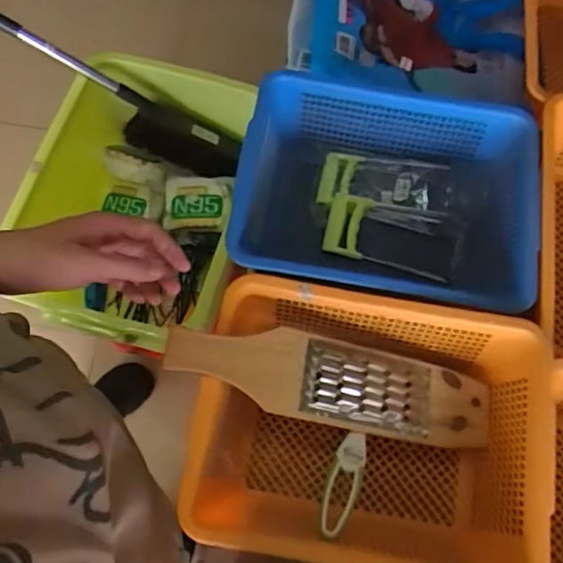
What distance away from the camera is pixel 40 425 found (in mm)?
374

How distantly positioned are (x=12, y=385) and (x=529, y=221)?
65.1cm

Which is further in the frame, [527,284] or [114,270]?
[527,284]

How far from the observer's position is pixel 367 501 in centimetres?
69.9

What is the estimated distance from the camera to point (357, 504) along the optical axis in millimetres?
696

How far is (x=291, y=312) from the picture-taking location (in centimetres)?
69.8

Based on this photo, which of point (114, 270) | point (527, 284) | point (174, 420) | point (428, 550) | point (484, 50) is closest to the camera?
point (114, 270)

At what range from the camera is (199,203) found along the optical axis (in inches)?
46.63

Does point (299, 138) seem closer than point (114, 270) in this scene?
No

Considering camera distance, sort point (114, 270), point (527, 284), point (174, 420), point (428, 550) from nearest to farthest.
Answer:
point (114, 270), point (428, 550), point (527, 284), point (174, 420)

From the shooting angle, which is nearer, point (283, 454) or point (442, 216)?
point (283, 454)

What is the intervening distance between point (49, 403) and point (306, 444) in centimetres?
39.9

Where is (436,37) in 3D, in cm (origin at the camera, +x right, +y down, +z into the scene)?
(25.0, -39.2, 93.0)

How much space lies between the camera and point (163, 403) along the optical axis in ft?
4.987

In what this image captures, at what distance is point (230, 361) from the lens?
61.4cm

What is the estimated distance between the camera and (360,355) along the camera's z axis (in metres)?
0.663

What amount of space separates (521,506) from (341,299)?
11.41 inches

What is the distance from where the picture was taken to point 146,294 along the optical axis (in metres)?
0.528

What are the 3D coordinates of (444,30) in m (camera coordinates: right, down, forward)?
(0.263, -0.403, 0.931)

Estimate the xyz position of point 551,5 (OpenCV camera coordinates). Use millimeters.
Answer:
(469, -478, 1004)

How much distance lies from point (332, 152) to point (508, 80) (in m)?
0.282

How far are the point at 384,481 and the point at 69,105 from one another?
83.1 centimetres

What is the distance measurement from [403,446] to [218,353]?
0.918 feet
